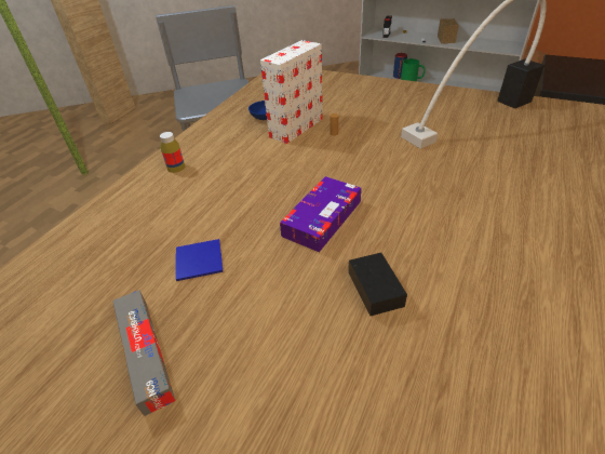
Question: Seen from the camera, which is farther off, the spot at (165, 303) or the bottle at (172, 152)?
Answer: The bottle at (172, 152)

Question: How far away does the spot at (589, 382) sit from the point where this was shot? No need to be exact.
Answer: Approximately 545 mm

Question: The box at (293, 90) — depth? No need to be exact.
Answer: Approximately 989 mm

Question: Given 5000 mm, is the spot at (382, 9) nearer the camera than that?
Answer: Yep

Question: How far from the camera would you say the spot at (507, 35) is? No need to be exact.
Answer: Approximately 1958 mm

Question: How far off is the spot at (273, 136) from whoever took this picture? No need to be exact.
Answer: Approximately 1069 mm

